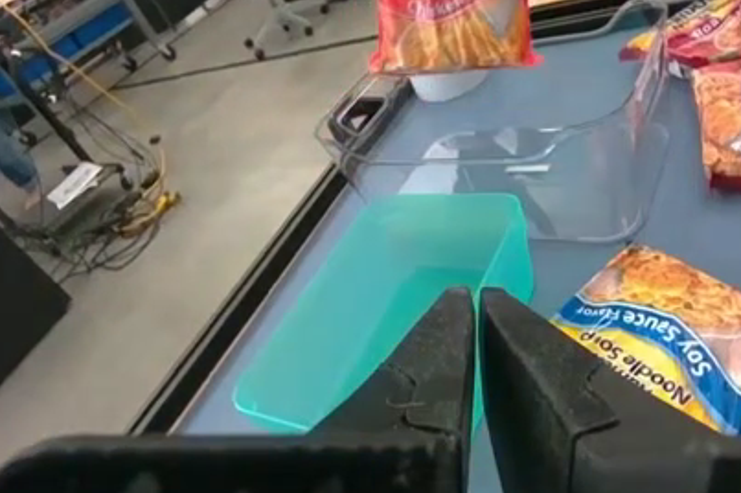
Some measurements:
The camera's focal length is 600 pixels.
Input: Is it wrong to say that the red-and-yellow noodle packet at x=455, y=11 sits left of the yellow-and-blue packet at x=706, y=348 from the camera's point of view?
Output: no
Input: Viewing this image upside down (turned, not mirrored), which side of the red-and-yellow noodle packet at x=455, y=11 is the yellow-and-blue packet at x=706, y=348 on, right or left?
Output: left
